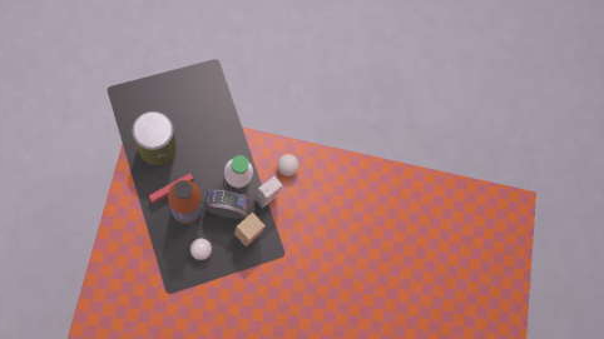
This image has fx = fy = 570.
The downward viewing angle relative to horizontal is 72°.
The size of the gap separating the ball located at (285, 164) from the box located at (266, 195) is 3 cm.
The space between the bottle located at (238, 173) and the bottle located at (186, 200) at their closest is 5 cm.
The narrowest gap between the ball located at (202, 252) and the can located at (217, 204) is 5 cm.
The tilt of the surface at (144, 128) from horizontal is 0°.
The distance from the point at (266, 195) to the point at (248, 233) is 8 cm.
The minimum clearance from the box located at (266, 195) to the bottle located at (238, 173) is 2 cm.
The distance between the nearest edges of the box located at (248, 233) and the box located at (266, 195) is 4 cm.
